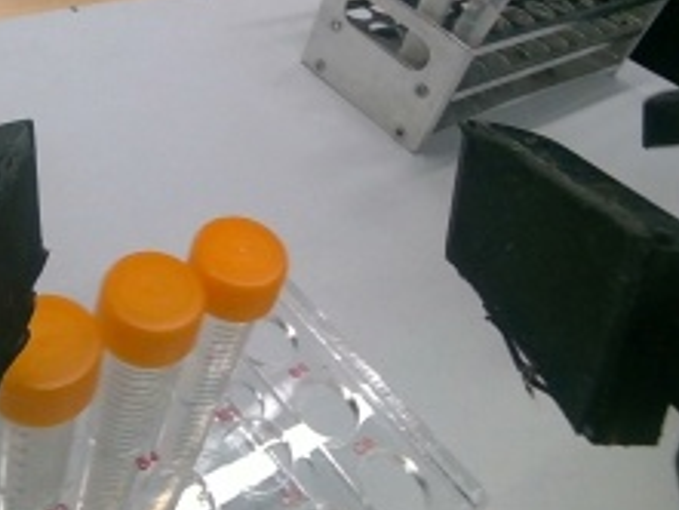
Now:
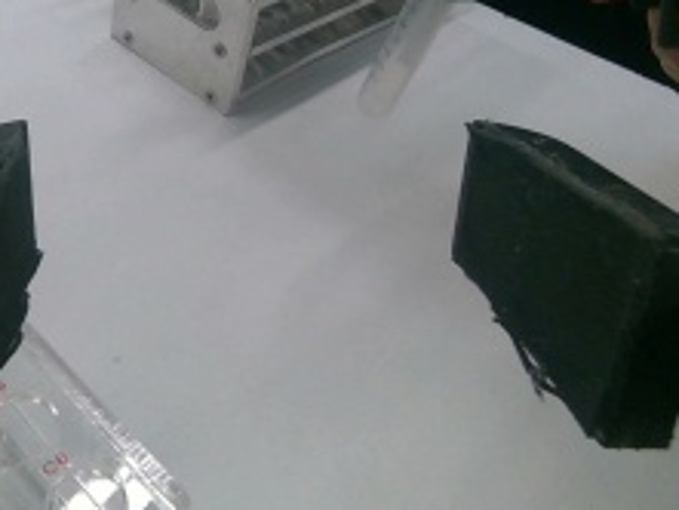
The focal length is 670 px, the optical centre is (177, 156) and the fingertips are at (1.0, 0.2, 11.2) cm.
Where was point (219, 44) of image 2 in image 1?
[422, 84]
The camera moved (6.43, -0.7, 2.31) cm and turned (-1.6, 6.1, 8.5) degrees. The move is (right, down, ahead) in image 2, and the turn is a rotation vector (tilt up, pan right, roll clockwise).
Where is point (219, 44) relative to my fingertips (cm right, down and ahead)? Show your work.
Same point in image 1: (422, 84)
Lens distortion: small
With the camera's turn undone = (422, 84) rotated by (1.6, -6.1, -8.5) degrees = (331, 38)
Parallax in x = 331 − 219 = 112 px
Pixels from centre = 331 − 177 = 154 px
Depth = (focal length × move right − pixels from centre × move ahead) ÷ parallax = (670 × 6.43 − 154 × 2.31) ÷ 112 = (4308.1 − 355.74) ÷ 112 = 3952.36 ÷ 112 = 35.3 cm
Right of the camera = (x − centre x) × depth ÷ focal length = (219 − 177) × 35.3 ÷ 670 = 2.2 cm
Down from the camera = (y − centre y) × depth ÷ focal length = (44 − 156) × 35.3 ÷ 670 = -5.9 cm
Offset = (right, down, depth) − fingertips = (2.2, -5.9, 35.3) − (1.0, 0.2, 11.2) = (1.2, -6.1, 24.1) cm
Between the fingers? no
